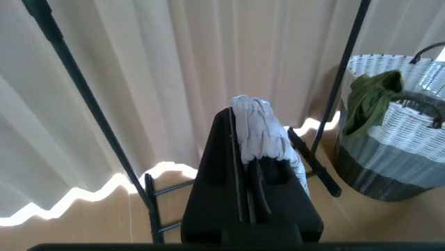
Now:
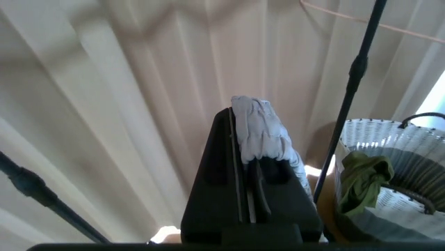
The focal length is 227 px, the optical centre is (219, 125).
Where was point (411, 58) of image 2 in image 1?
out of view
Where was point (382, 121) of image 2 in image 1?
[393, 56]
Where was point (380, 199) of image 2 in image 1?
[387, 120]
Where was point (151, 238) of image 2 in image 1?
[148, 171]
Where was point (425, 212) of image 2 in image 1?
[433, 126]
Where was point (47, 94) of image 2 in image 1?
out of view
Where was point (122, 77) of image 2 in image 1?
out of view
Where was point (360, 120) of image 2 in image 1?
[371, 56]
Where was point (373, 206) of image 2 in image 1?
[379, 125]
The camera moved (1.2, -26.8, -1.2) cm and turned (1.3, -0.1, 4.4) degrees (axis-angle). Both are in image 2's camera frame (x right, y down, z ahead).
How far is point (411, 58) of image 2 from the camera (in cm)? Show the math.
In image 1: out of view, so can't triangulate
Depth by eye ≈ 87.3 cm
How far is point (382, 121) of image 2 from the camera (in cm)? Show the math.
In image 1: (393, 56)
Lens distortion: small
Without the rotation = (393, 56) rotated by (-1.3, 0.1, -4.4) degrees = (387, 48)
Parallax in y = 48 - 121 = -73 px
Pixels from centre = 48 - 125 = -77 px
Depth = (focal length × move down - pixels from centre × move ahead) / parallax = (227 × (-26.8) - (-77) × (-1.2)) / (-73) = (-6083.6 - 92.4) / (-73) = -6176 / (-73) = 84.6 cm
